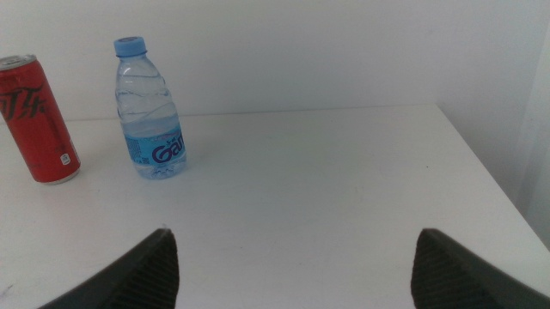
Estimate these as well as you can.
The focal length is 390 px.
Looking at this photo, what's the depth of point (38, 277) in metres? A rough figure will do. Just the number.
0.35
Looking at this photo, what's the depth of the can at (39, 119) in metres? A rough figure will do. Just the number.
0.45
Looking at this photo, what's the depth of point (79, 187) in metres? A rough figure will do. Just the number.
0.48
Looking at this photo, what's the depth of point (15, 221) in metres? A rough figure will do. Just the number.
0.42
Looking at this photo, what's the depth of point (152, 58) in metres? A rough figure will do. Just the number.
0.62
